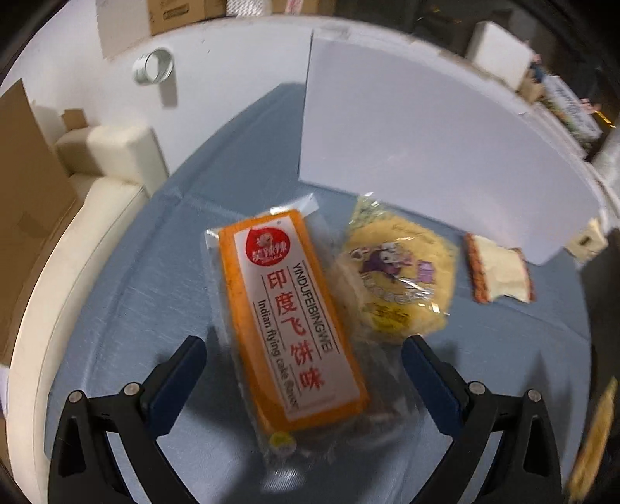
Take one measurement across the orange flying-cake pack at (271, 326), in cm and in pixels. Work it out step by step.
Real size ≈ 5.1 cm
Edges: (236, 337), (334, 307)
Size in the image = sqrt((334 - 236)^2 + (337 - 307)^2) = 102 px
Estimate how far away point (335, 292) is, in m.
0.122
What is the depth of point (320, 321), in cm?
10.9
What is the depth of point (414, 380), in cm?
8.9
